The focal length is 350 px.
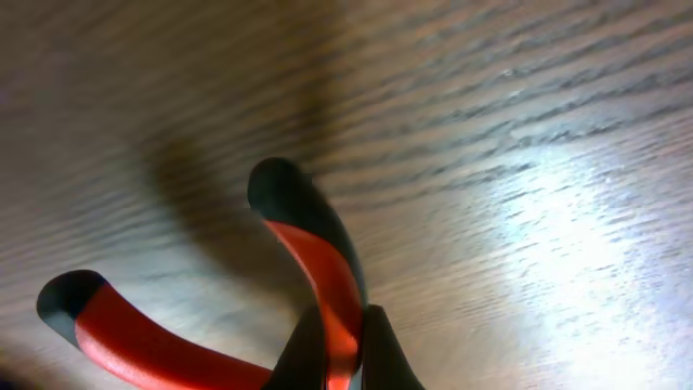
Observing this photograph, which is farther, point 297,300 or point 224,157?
point 297,300

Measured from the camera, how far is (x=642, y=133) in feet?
0.25

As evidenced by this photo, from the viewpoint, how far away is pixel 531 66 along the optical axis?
0.233 ft

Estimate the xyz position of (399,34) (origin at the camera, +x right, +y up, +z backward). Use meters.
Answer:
(0.011, 0.032, -0.069)

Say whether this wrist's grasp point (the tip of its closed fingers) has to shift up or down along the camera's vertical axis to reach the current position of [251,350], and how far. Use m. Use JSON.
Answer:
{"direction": "down", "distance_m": 0.019}

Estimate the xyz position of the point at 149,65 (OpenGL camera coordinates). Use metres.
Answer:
(-0.041, 0.027, -0.075)

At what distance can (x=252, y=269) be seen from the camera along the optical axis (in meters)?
0.10

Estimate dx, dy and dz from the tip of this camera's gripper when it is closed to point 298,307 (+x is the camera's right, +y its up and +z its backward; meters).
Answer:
(-0.014, 0.000, -0.013)

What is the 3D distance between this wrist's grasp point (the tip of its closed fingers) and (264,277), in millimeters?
26

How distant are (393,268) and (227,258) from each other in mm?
47

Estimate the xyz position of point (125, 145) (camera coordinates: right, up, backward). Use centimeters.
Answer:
(-5.3, 1.2, -8.4)

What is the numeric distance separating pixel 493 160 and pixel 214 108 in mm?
65

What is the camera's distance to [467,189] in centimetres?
8.6

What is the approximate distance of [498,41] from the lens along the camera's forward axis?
0.07 m

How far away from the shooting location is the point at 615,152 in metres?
0.08

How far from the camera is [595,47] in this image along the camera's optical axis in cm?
6.9

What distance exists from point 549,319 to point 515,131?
0.06 meters

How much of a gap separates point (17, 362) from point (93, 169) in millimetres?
99

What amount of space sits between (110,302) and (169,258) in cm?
1.8

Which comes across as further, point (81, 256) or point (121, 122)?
point (81, 256)

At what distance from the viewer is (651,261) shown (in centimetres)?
9.3

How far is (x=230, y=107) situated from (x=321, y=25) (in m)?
0.03

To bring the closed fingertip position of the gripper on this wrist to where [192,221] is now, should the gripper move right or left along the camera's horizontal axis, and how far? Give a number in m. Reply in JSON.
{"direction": "left", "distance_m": 0.040}

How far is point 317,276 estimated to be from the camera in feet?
0.26

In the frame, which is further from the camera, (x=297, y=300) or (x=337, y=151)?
(x=297, y=300)
